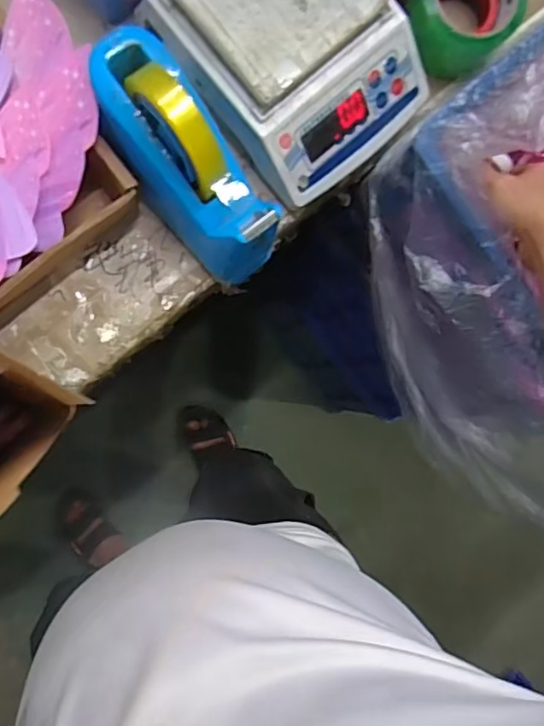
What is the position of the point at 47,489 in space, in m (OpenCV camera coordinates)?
(-0.470, 0.266, 1.184)

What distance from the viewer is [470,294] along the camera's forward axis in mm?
511

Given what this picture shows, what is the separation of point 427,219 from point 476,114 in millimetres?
92

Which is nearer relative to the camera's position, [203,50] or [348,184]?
[203,50]

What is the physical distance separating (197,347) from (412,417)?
23.63 inches

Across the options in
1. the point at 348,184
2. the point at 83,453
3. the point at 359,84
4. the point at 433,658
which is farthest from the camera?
the point at 83,453

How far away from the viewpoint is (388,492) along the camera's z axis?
1.262 metres

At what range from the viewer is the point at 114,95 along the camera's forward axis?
0.465 m

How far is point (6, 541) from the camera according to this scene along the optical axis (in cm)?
115.4

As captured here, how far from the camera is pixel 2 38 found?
19.20 inches

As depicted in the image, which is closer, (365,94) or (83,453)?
(365,94)

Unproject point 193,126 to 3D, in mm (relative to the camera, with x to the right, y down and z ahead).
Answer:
(-59, -173, 443)

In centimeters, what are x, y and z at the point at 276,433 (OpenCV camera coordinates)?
(0.6, 15.6, 128.2)

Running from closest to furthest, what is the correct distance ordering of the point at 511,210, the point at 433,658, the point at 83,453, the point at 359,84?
the point at 433,658 < the point at 511,210 < the point at 359,84 < the point at 83,453

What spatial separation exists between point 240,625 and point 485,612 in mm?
1142

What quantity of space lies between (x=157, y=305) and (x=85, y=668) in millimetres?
331

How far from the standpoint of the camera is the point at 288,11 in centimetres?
51.8

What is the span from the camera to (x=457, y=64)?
0.604 m

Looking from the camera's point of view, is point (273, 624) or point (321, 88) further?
point (321, 88)

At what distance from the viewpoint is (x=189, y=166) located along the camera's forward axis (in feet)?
1.557

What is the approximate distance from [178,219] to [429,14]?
308 mm

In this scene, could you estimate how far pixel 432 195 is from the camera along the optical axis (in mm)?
498

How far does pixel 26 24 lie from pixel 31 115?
0.074 m
